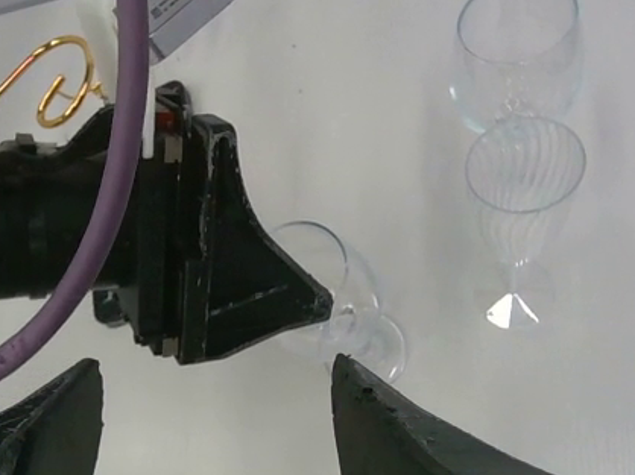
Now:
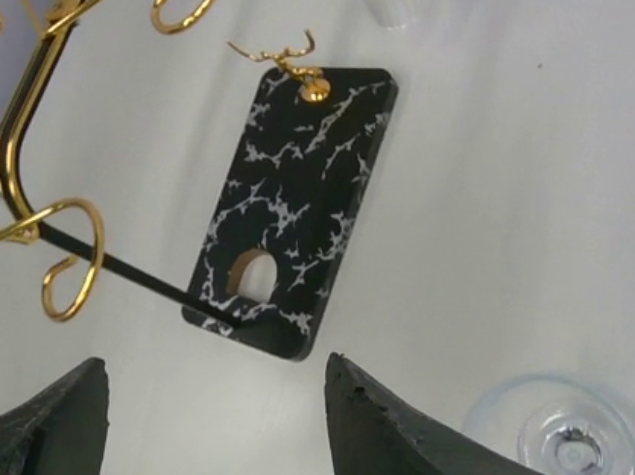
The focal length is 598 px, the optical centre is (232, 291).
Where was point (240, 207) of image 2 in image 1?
hidden
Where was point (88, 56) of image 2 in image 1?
out of view
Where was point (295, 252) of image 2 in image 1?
hidden
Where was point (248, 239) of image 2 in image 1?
hidden
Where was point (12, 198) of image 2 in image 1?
moved
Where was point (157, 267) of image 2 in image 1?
hidden
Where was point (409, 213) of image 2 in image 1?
hidden
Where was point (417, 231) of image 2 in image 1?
hidden
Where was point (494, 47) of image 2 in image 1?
[267, 81]
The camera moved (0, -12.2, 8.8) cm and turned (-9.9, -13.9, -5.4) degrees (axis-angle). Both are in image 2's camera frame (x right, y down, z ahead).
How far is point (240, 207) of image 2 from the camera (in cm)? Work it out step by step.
In image 1: hidden, so can't triangulate
Depth by eye ≈ 56.5 cm
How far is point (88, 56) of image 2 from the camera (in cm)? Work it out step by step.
In image 1: out of view, so can't triangulate
Depth by eye ≈ 80.0 cm
